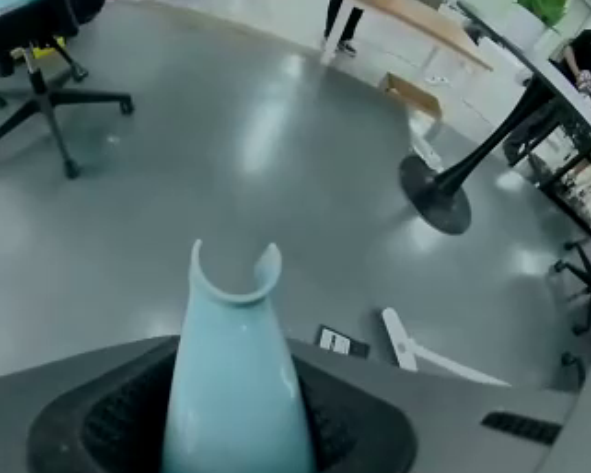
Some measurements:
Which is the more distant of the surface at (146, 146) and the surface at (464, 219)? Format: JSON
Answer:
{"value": "surface at (464, 219)"}
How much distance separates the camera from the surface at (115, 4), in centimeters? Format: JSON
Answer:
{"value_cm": 150}
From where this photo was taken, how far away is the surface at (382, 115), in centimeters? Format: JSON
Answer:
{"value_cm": 164}
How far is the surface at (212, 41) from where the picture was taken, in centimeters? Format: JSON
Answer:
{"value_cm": 152}
